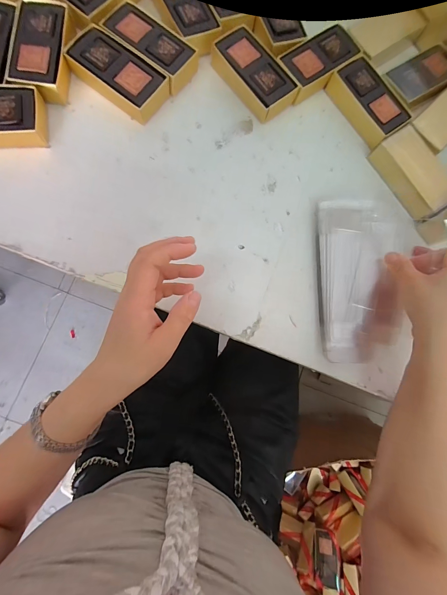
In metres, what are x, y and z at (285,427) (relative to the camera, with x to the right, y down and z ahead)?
(0.111, 0.234, 0.515)

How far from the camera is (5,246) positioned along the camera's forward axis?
0.34 metres

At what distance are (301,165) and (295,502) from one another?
3.109ft

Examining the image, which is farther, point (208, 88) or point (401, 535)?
point (208, 88)

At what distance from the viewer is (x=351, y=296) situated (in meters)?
0.35

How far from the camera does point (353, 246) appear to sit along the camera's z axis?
0.36m

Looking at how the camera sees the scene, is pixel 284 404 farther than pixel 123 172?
Yes

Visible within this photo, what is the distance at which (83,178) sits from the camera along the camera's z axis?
0.35 metres

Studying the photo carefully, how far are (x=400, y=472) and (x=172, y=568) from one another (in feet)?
0.77

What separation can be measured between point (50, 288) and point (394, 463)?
1085 millimetres

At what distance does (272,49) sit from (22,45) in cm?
30.7

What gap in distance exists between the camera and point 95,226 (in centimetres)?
34.5

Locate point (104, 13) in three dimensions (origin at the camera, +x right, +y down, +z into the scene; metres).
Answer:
(-0.148, -0.352, 0.354)

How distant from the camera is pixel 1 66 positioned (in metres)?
0.33

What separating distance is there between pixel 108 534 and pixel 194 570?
6.7cm

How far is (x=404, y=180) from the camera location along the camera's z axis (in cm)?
37.7

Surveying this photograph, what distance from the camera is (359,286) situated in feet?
1.16

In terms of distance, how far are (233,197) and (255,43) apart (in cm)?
20.4

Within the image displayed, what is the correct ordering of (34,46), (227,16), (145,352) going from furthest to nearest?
(227,16) → (34,46) → (145,352)

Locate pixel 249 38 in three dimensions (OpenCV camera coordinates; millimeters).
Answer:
(35, -341, 376)

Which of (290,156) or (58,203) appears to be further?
(290,156)

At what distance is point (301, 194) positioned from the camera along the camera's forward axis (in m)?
0.39

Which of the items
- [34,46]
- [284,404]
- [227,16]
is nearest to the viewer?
[34,46]
